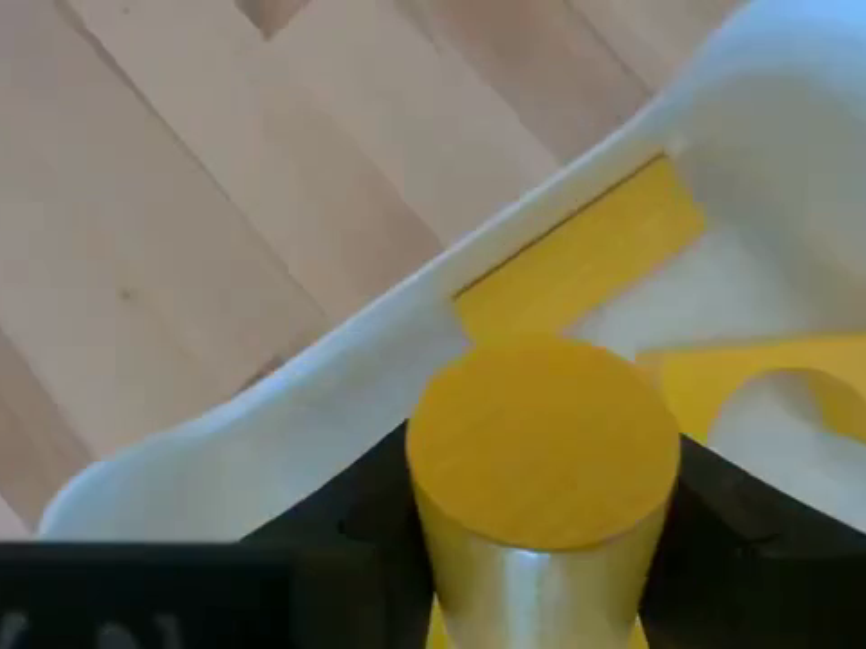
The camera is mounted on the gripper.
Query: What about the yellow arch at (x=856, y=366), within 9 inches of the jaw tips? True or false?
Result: True.
